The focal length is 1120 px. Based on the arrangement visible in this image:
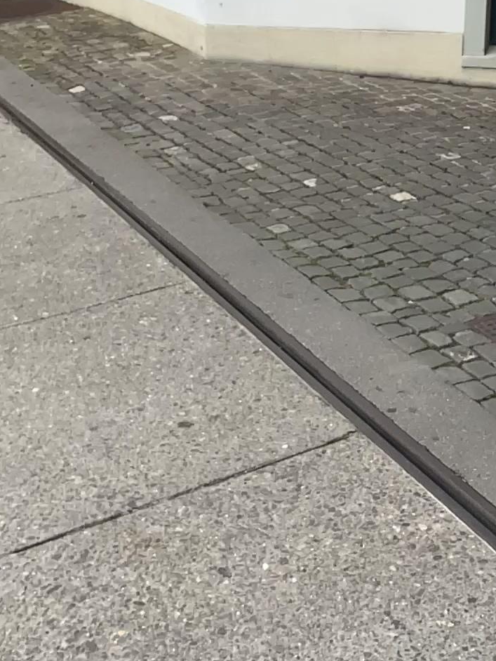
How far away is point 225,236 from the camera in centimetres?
415

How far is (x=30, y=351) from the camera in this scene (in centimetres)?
343

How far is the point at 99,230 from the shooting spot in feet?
13.9

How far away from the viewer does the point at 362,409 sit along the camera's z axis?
9.97 feet

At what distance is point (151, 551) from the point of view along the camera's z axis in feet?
8.37

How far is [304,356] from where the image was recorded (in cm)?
331

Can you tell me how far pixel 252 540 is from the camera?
2560mm

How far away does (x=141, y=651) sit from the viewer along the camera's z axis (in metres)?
2.27

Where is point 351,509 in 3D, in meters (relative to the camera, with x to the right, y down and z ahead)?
(0.24, 0.42, 2.64)

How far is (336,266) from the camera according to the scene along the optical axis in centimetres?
389
